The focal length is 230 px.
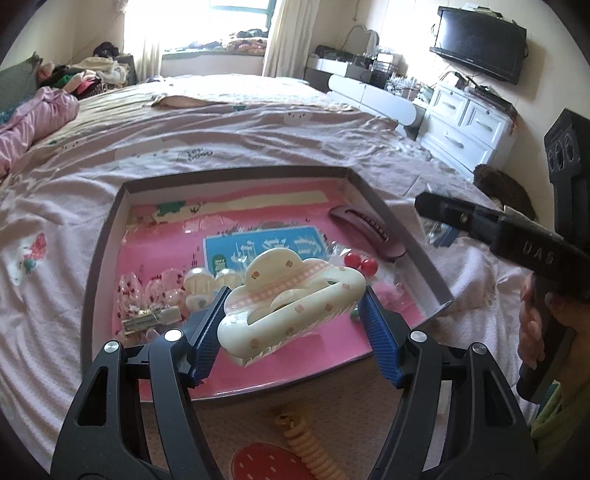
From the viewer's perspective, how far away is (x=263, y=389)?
104mm

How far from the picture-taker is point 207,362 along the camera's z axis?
74mm

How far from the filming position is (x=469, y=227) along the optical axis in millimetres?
109

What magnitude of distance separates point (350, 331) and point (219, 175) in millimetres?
218

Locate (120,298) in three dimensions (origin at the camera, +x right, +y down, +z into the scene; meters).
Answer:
(-0.133, 0.048, 0.131)

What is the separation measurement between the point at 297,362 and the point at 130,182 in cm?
25.3

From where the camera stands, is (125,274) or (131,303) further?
(125,274)

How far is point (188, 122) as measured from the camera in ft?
1.403

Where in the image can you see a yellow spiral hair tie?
(313,449)

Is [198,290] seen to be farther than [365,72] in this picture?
No

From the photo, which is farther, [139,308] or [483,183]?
[483,183]

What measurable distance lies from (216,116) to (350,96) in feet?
5.537

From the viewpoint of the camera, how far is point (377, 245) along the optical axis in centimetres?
22.6

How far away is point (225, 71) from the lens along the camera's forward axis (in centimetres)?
201.7

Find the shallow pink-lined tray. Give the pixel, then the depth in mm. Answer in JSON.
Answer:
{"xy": [100, 255], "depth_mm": 141}

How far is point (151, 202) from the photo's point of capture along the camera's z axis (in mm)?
233

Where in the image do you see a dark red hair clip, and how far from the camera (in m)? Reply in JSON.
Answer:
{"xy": [369, 233], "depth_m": 0.234}

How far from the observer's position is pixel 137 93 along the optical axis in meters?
0.775

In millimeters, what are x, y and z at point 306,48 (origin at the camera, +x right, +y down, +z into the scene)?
(146, -2222, 2027)

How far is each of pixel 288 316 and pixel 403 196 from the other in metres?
0.322
